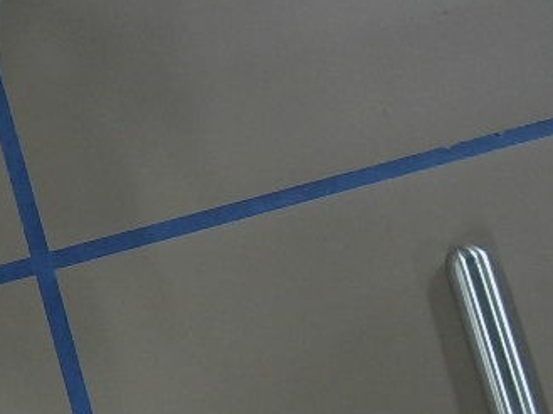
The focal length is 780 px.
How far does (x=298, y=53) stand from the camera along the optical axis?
454mm

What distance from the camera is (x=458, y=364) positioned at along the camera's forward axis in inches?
16.99

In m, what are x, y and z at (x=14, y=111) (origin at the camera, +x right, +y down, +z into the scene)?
(-0.141, -0.051, 0.423)

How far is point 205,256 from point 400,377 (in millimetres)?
126

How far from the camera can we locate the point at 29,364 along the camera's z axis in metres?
0.397

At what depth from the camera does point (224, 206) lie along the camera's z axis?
43.0 cm

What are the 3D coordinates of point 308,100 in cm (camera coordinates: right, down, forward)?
(1.8, -6.0, 44.9)

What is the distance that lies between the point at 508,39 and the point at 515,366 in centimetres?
19.1

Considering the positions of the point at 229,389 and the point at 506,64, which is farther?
the point at 506,64

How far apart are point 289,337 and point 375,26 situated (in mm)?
186

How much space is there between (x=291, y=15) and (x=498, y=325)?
0.684 ft

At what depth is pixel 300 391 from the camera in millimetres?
415

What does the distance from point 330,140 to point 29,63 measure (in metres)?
0.170

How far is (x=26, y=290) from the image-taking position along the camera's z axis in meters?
0.405

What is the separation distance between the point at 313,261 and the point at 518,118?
0.489 ft

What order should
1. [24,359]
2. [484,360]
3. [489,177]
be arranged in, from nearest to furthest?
[24,359] < [484,360] < [489,177]

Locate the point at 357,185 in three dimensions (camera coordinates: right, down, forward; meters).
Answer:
(0.045, -0.011, 0.444)

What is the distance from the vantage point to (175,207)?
42.6 cm

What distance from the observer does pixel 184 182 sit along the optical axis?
0.429m

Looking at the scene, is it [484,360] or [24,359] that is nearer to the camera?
[24,359]

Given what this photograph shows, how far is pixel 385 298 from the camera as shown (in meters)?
0.433

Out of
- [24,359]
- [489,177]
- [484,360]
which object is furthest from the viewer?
[489,177]
